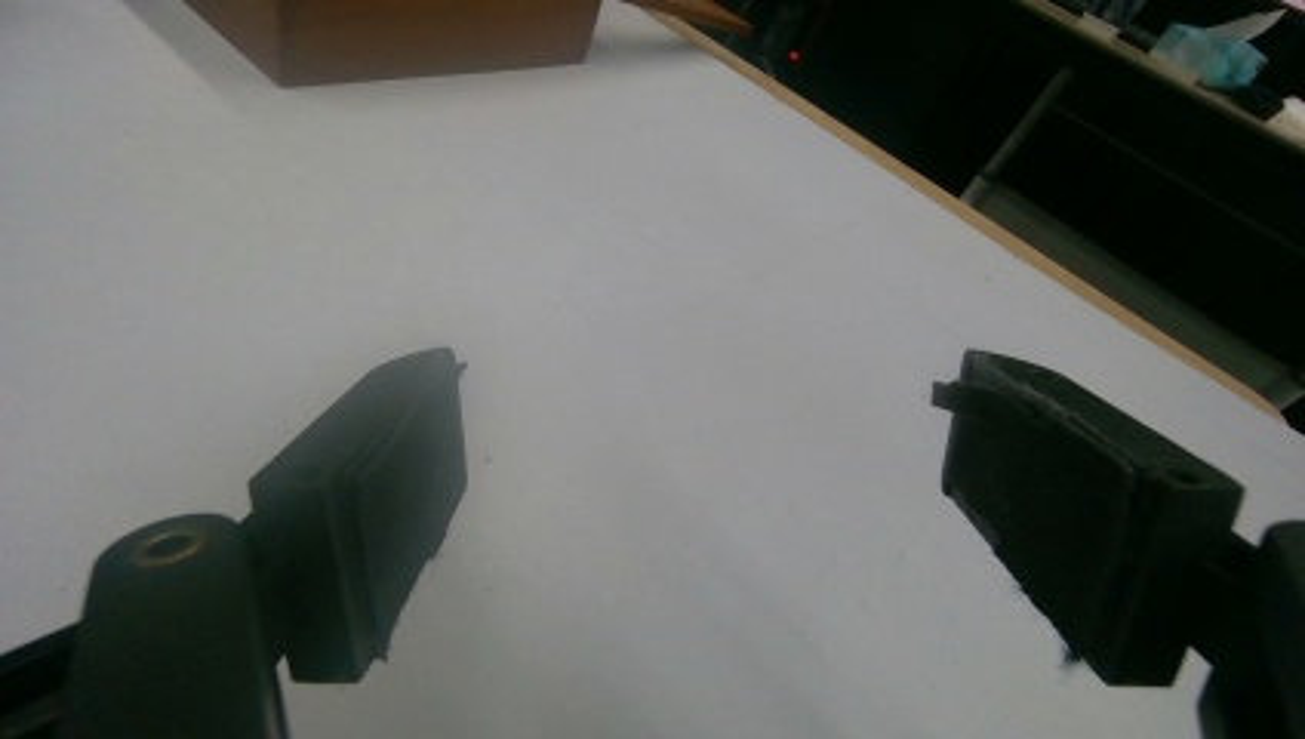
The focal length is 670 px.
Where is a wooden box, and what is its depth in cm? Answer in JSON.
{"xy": [318, 41], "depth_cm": 27.8}
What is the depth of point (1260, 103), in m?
1.050
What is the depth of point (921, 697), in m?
0.180
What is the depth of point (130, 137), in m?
0.226
